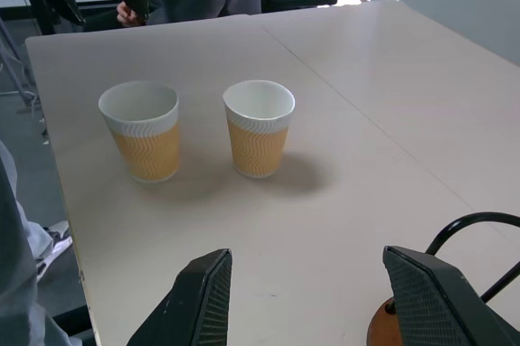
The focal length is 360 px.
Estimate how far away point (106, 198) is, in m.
0.358
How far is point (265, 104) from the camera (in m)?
0.390
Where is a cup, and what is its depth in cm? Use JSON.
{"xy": [138, 108], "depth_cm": 36.6}
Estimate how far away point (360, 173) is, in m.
0.418
